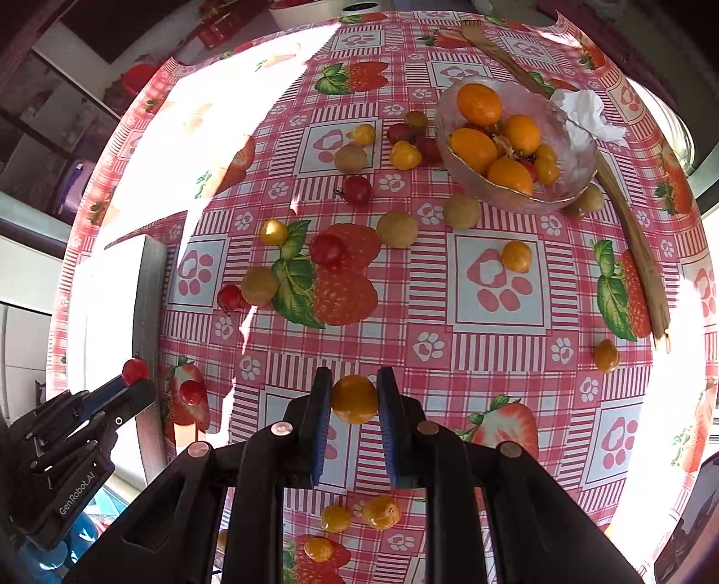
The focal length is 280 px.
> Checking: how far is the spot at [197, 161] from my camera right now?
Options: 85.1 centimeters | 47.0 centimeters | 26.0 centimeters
26.0 centimeters
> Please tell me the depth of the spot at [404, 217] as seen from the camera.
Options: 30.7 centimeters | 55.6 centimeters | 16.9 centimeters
16.9 centimeters
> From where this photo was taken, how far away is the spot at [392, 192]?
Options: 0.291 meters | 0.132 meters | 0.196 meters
0.196 meters
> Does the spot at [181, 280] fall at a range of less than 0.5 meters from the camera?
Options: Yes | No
Yes
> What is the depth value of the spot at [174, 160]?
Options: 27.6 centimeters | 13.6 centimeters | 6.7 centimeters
27.6 centimeters
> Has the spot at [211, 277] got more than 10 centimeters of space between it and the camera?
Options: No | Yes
Yes
